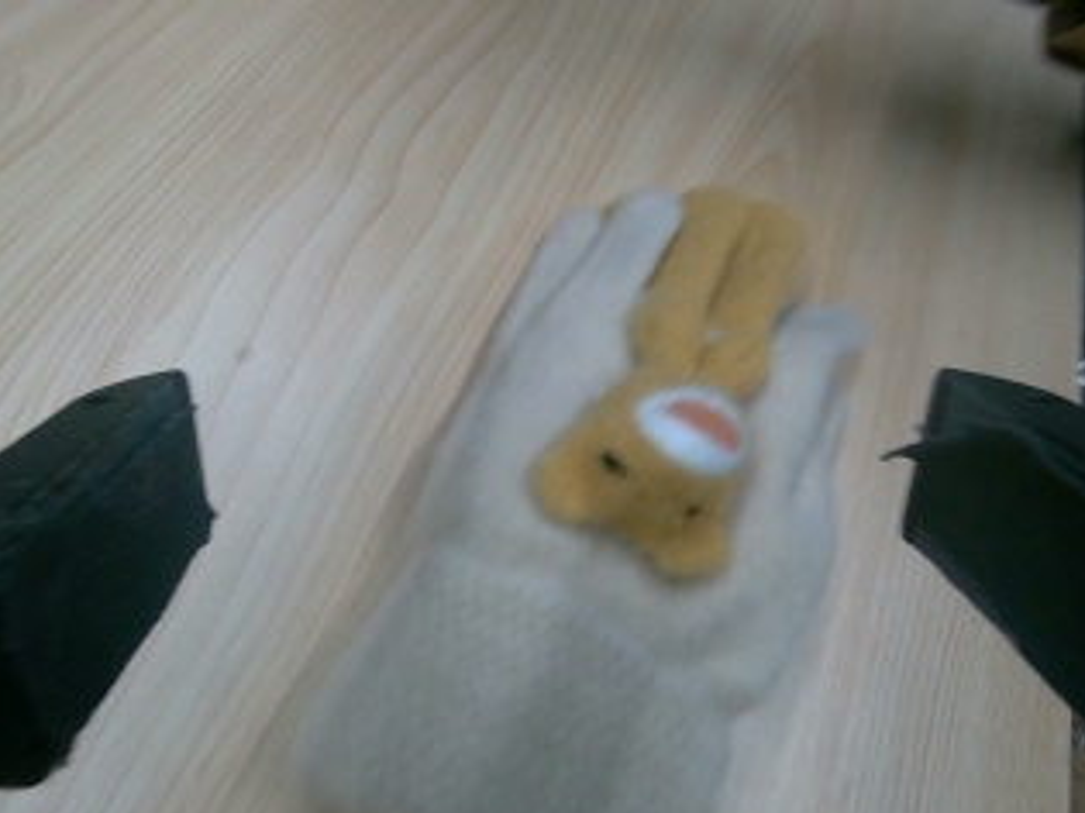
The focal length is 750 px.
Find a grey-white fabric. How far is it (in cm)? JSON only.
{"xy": [545, 680], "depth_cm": 14.7}
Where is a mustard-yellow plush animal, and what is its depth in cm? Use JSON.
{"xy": [642, 473], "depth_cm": 14.1}
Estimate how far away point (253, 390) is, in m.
0.199
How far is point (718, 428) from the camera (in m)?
0.141
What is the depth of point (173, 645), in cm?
16.6
